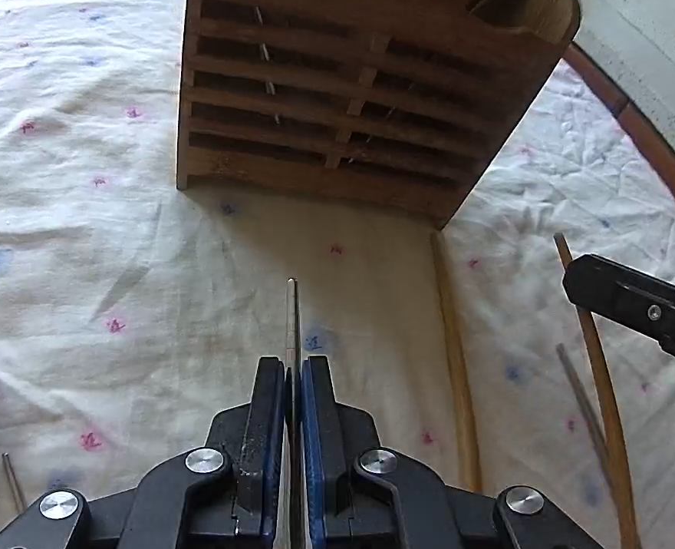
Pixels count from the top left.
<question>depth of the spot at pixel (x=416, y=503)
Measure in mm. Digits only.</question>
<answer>70</answer>
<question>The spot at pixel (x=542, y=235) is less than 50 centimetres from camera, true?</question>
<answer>Yes.</answer>
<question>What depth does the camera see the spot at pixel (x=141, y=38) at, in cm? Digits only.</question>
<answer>27</answer>
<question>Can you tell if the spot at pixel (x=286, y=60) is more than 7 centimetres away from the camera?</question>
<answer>Yes.</answer>
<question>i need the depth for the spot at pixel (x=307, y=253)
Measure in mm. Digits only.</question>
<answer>210</answer>
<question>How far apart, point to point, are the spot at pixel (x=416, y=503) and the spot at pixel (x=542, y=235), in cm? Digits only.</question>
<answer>24</answer>
